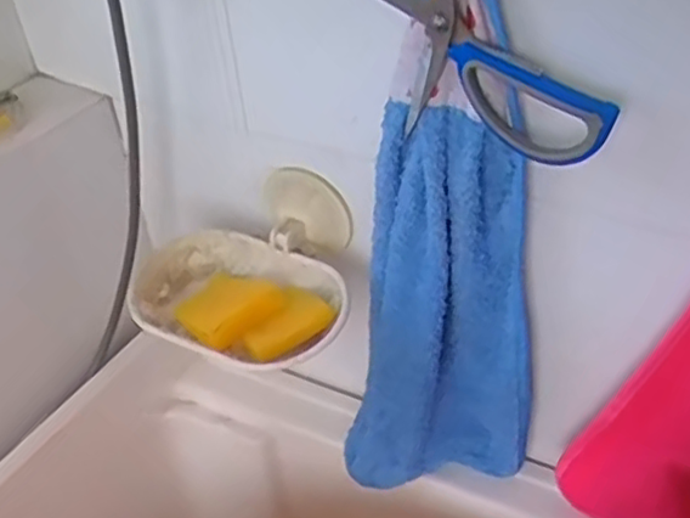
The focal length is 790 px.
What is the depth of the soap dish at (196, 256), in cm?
49.8
